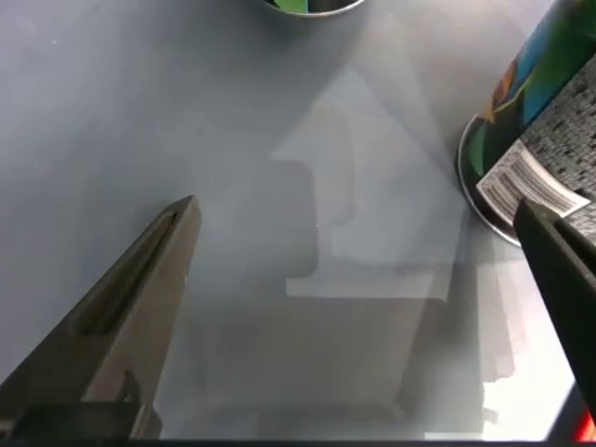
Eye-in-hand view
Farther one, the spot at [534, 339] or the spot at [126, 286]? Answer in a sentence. The spot at [534, 339] is further away.
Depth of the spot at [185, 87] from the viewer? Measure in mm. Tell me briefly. 180 mm from the camera.
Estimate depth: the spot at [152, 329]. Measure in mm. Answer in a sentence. The spot at [152, 329] sits about 93 mm away.
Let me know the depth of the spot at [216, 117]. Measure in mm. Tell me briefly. Roughly 174 mm.
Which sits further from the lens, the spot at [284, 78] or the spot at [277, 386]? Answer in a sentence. It's the spot at [284, 78].
